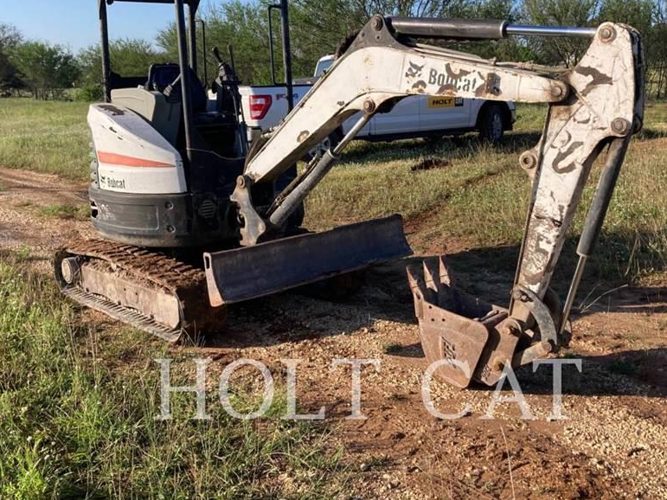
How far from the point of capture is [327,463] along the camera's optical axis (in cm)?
369

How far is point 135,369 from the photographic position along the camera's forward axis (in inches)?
196

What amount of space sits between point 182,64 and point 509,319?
124 inches

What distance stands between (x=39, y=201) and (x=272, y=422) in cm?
875

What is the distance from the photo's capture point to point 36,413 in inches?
162

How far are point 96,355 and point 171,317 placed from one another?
611 mm

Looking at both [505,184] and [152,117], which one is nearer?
[152,117]

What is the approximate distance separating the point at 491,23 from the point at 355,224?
8.91 feet

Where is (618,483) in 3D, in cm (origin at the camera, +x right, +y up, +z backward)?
(141, -116, -351)

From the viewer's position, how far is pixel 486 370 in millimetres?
4365

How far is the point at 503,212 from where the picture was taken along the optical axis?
877cm

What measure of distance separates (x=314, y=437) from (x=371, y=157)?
11074mm

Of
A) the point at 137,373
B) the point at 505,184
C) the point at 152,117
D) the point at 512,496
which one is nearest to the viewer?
the point at 512,496

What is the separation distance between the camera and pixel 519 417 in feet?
13.8

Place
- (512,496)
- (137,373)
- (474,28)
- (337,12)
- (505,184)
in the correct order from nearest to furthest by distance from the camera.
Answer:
(512,496) → (474,28) → (137,373) → (505,184) → (337,12)

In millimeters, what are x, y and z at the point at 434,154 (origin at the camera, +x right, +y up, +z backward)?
(2105, 1988, -14526)

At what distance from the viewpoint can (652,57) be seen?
30.0 metres

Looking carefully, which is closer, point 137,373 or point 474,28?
point 474,28

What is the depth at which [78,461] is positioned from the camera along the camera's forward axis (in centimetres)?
363

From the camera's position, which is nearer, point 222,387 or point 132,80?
point 222,387

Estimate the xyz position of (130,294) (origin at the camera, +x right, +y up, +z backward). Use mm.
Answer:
(-1704, -371, -5980)

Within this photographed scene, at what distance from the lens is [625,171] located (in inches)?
418

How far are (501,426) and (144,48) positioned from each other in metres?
46.4
